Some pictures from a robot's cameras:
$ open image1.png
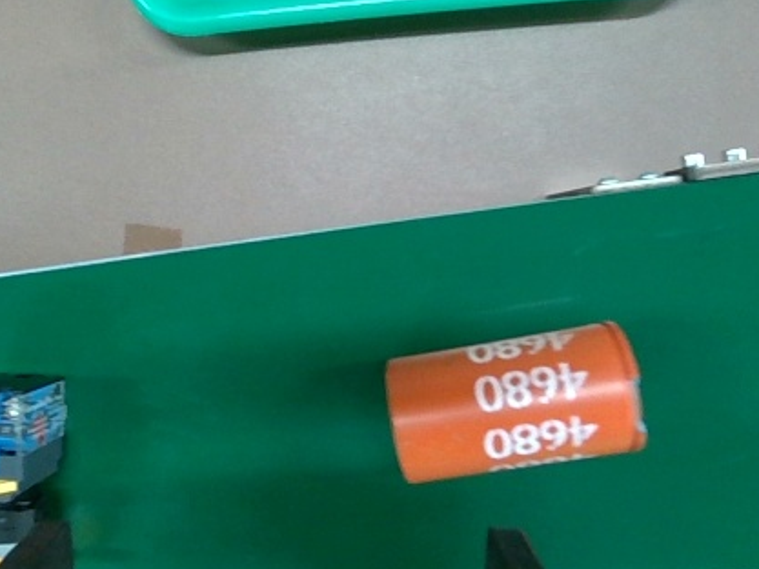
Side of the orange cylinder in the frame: right.
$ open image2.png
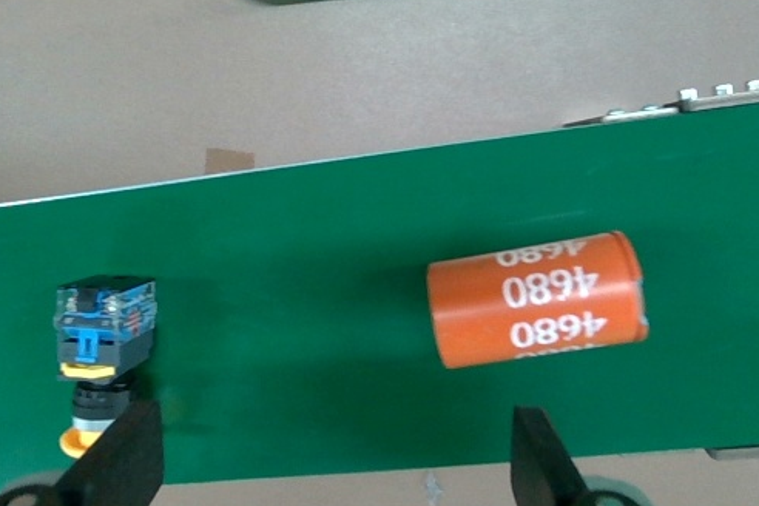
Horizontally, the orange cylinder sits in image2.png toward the right.
